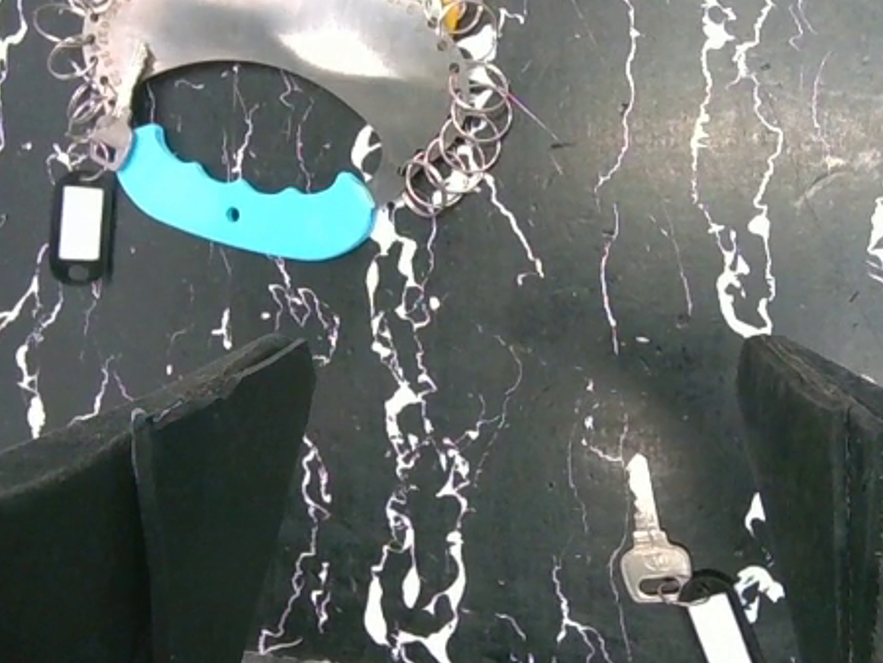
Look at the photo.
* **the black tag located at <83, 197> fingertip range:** 25.7cm
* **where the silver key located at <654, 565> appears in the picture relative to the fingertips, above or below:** Below
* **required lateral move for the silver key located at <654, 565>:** Right
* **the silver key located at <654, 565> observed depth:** 27.4cm
